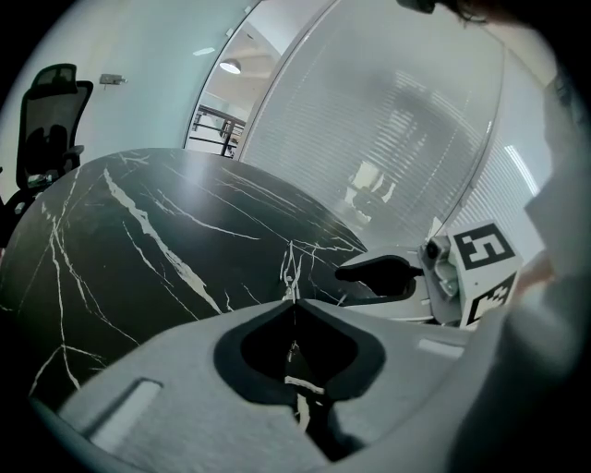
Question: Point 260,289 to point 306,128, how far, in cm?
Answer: 72.9 cm

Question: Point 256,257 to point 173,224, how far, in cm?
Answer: 12.5 cm

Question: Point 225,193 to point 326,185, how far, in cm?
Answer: 47.5 cm

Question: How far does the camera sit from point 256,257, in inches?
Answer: 7.4 in

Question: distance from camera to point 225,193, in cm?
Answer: 28.3 cm

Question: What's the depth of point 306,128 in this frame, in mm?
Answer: 584 mm

